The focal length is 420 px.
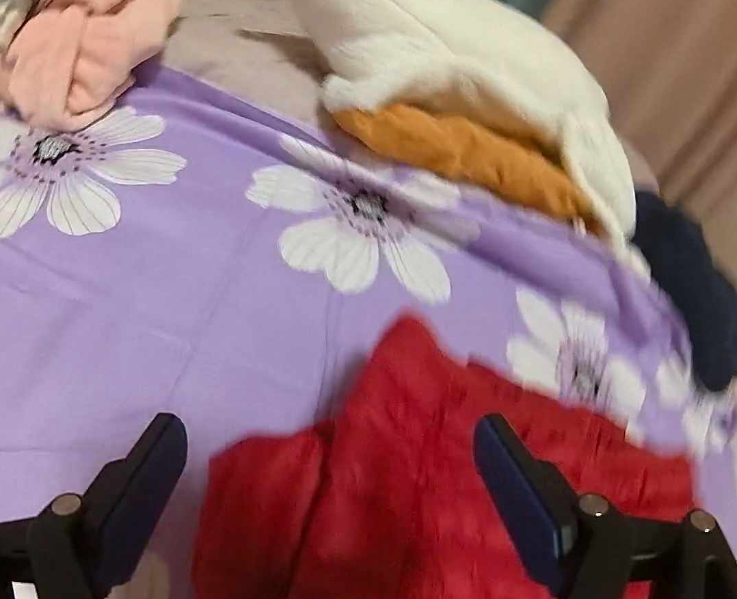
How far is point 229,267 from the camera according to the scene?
11.67 inches

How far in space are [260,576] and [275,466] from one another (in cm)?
4.7

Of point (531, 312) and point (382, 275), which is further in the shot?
point (531, 312)

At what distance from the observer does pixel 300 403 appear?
257 mm

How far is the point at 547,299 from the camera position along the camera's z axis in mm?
458

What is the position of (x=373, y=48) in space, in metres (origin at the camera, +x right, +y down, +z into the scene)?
(0.009, -0.231, 0.339)

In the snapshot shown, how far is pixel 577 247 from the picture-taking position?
43.1cm

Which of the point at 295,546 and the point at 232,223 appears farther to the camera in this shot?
the point at 232,223

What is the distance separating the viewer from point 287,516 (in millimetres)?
147

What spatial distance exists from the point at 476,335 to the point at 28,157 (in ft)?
1.403

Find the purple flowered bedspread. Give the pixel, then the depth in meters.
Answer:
(61,325), 0.211 meters

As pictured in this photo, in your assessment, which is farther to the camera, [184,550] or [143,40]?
[143,40]

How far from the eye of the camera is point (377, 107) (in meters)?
0.351

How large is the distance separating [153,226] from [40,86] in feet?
0.653

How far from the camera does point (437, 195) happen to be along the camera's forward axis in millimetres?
400

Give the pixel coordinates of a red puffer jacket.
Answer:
[417, 558]

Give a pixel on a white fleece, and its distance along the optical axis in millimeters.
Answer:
(457, 65), 351 millimeters

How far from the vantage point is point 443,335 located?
1.126 feet

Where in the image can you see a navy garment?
(697,297)

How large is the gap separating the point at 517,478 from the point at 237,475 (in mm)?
119

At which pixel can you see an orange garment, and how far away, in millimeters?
(471, 161), 391 millimeters

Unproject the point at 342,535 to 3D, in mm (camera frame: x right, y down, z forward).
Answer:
(-9, 92, 146)
